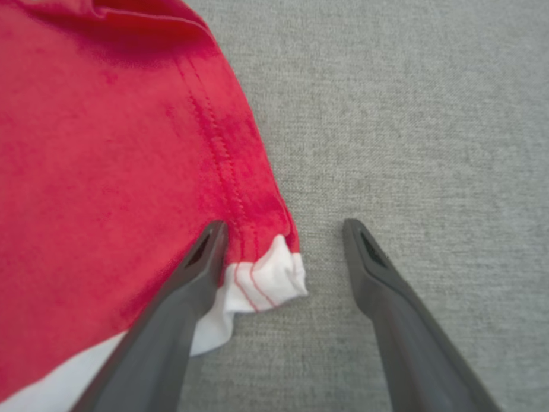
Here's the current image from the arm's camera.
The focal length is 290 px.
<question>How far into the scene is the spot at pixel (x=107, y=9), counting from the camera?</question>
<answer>I'd say 11.1 cm.</answer>
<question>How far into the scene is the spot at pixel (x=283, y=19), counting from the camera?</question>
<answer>I'd say 13.5 cm.</answer>
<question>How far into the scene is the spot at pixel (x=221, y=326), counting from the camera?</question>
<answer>I'd say 8.3 cm.</answer>
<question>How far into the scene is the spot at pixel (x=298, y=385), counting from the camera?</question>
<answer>I'd say 8.1 cm.</answer>
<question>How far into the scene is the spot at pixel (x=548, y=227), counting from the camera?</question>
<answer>I'd say 10.4 cm.</answer>
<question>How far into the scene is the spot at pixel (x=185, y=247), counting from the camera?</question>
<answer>I'd say 9.5 cm.</answer>
